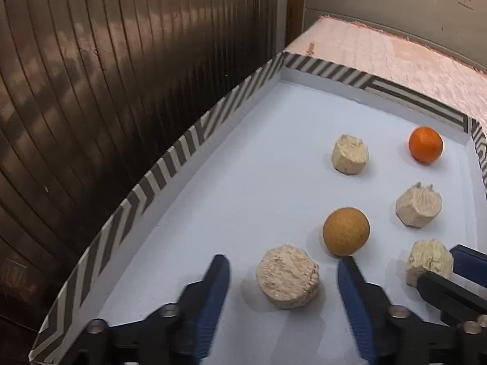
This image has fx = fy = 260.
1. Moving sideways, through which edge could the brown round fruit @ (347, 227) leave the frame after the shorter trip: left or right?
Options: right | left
right
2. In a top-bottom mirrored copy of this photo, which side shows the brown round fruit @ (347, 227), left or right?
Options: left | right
right
